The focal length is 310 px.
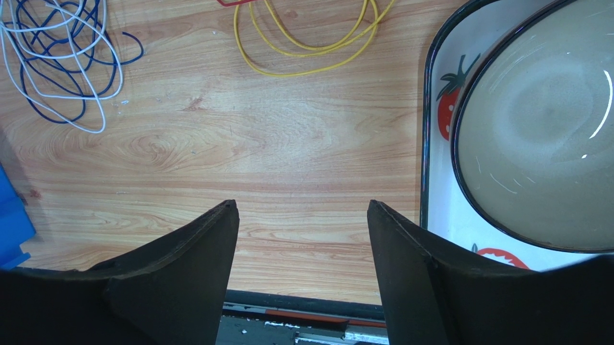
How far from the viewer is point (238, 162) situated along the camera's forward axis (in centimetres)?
27.8

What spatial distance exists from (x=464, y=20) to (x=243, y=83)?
16.0 centimetres

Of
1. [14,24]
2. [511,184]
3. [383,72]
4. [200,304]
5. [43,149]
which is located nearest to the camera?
[200,304]

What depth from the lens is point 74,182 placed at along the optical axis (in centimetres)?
34.3

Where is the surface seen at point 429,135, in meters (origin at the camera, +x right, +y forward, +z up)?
(0.086, 0.211, 0.025)

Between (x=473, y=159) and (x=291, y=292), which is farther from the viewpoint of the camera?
(x=291, y=292)

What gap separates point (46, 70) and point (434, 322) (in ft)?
1.246

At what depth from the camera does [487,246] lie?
242 mm

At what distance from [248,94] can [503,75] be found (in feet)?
0.581

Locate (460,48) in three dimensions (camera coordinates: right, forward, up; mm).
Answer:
(100, 194, 78)

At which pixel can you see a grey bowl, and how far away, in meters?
(541, 129), 0.193 meters

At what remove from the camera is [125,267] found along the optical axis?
0.233 feet

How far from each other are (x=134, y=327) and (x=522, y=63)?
0.718ft

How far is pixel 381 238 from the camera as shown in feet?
0.399

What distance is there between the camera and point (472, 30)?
18.7 centimetres

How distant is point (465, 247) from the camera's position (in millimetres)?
247

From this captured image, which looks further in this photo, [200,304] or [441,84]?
[441,84]

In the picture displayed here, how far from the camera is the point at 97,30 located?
0.860ft
